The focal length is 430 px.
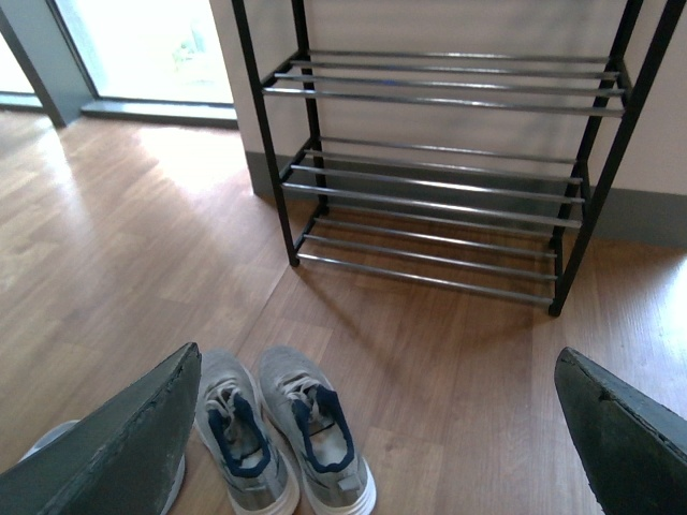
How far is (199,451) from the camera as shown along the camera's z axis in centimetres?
61.4

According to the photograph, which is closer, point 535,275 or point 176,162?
point 535,275

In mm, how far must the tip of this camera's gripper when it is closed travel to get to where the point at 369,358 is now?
627

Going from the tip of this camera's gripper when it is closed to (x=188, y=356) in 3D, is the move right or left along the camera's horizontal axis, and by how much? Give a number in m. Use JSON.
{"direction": "left", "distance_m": 0.041}

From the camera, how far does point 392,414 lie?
0.636 m

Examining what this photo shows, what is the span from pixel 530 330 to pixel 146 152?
1.245 metres

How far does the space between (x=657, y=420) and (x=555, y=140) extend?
799 millimetres

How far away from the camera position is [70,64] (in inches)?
61.95

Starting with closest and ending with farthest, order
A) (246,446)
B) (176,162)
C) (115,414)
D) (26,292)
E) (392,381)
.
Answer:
(115,414)
(246,446)
(392,381)
(26,292)
(176,162)

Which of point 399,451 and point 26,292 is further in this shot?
point 26,292

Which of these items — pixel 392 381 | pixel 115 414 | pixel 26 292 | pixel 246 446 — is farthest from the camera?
pixel 26 292

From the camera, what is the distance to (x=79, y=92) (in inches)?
64.14

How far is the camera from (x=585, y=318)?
2.404 feet

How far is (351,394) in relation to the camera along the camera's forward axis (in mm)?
665

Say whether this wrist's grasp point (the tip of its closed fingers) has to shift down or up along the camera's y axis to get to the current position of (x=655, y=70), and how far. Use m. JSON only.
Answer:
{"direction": "up", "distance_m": 0.232}

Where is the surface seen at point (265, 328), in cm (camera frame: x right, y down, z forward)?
(-14.2, 12.0, 77.6)

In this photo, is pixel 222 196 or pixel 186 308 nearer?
pixel 186 308

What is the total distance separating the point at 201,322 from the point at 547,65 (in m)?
0.737

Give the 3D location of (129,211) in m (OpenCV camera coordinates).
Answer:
(-0.563, -0.133, 1.115)

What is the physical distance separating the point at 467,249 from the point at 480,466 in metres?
0.444

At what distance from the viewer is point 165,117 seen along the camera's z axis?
152.6 centimetres

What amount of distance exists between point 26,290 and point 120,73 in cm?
109.6

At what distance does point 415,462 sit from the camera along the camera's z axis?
1.910 feet

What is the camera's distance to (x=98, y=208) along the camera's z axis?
113.9 centimetres

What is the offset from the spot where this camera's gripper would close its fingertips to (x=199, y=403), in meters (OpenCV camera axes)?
(-0.208, 0.173, 0.489)

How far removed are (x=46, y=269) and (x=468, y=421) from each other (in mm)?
954

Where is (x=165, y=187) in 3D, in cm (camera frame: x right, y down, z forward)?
(-49.9, -21.2, 119.4)
